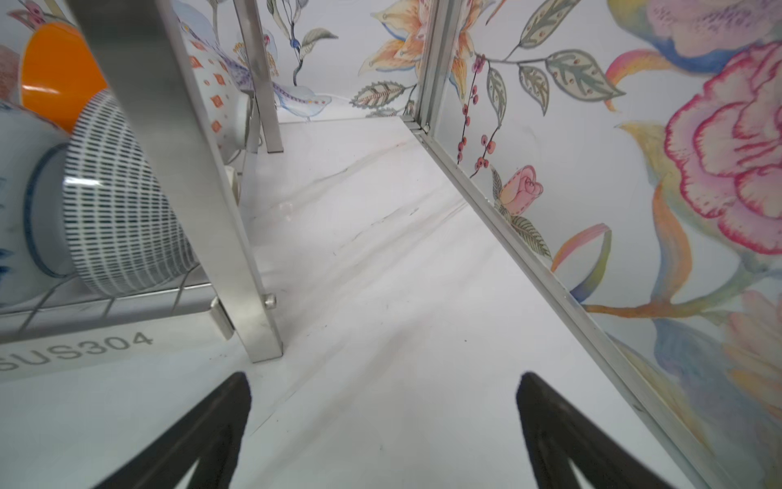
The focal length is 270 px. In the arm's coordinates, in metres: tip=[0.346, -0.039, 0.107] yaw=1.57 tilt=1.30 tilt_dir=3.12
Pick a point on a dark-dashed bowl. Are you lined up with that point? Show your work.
Dark-dashed bowl: pixel (123, 202)
Where the gripper would land if lowered straight down: (371, 456)
Offset right in the image ≈ -0.129 m
Offset up in the image ≈ 0.071 m
Image right, in the arm's axes = (cos(yaw), sin(yaw)) = (cos(1.57), sin(1.57)) = (0.001, 1.000)
Image up, in the arm's axes = (-sin(yaw), cos(yaw)) = (-1.000, 0.001)
Move = offset right * image right + offset up * image up = -0.129 * (0.001, 1.000) + 0.071 * (-1.000, 0.001) = (-0.071, -0.129) m
Target = tip + move = (0.346, -0.039) + (-0.071, -0.129) = (0.275, -0.168) m
Length of the move = sqrt((-0.071)^2 + (-0.129)^2) = 0.147 m
Lined up (within 0.02 m)? 0.147 >= 0.02, so no
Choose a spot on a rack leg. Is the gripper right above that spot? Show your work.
Rack leg: pixel (190, 170)
Where the gripper would land if lowered straight down: (371, 456)
Offset right in the image ≈ -0.070 m
Offset up in the image ≈ 0.045 m
Image right, in the arm's axes = (cos(yaw), sin(yaw)) = (cos(1.57), sin(1.57)) = (0.001, 1.000)
Image up, in the arm's axes = (-sin(yaw), cos(yaw)) = (-1.000, 0.001)
Move = offset right * image right + offset up * image up = -0.070 * (0.001, 1.000) + 0.045 * (-1.000, 0.001) = (-0.045, -0.070) m
Target = tip + move = (0.346, -0.039) + (-0.045, -0.070) = (0.301, -0.109) m
Length of the move = sqrt((-0.045)^2 + (-0.070)^2) = 0.083 m
Lined up (within 0.02 m)? 0.083 >= 0.02, so no
